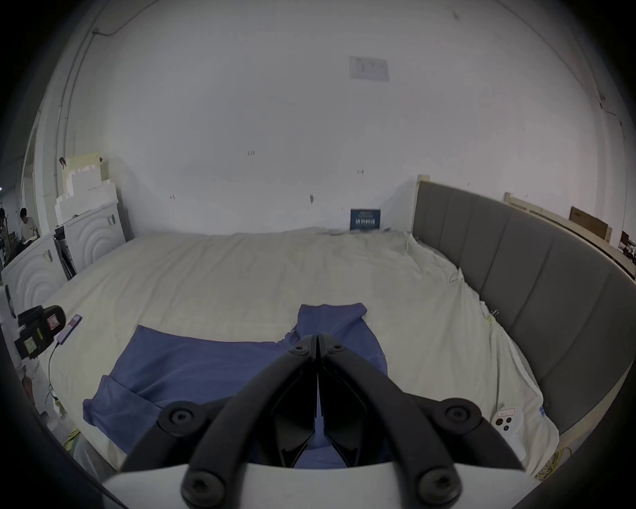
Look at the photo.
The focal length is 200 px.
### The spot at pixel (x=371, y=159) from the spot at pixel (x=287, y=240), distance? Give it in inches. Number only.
24.7

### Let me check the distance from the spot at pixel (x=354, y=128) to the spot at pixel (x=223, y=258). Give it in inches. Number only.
36.3

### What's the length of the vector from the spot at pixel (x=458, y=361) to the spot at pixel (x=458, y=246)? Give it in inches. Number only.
16.5

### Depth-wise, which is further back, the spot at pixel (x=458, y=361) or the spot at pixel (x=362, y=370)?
spot at pixel (x=458, y=361)

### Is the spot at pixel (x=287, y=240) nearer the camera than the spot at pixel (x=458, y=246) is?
no

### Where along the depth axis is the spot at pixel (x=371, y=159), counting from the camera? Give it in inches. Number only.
37.7

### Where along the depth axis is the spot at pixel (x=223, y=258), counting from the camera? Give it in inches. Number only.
30.6

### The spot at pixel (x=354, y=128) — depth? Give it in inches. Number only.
35.1

